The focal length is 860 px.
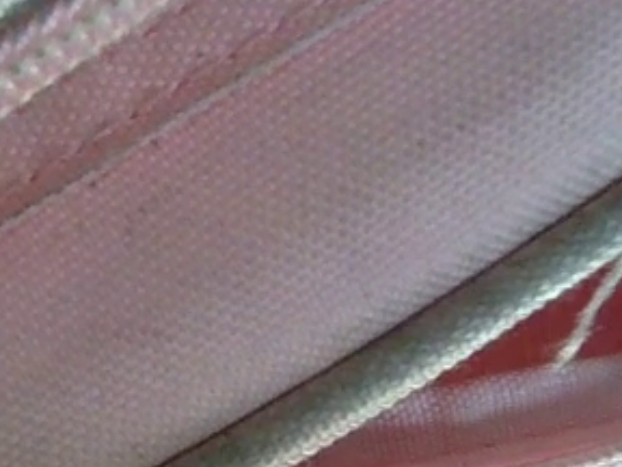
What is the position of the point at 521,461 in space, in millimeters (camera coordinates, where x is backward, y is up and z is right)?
(-80, -21, 19)

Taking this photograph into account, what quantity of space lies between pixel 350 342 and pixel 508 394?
23 millimetres

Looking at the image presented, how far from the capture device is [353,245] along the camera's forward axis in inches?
2.63

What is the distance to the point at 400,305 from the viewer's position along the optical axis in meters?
0.069

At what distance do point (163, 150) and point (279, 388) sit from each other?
21 millimetres

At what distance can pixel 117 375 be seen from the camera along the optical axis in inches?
2.49

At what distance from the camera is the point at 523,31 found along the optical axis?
6.7cm

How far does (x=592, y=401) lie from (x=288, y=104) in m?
0.044

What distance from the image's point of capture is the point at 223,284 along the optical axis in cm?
6.4

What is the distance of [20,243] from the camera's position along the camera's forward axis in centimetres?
5.9

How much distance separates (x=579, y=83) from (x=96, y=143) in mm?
37

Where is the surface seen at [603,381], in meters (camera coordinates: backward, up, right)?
(-0.086, -0.014, 0.028)

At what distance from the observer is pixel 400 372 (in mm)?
68

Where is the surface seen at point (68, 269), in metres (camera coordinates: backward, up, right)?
(-0.061, -0.003, -0.018)

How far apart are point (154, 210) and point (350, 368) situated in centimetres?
2.0

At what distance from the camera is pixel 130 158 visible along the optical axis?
61 millimetres

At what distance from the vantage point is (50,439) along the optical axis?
63mm

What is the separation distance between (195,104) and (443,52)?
1.8cm
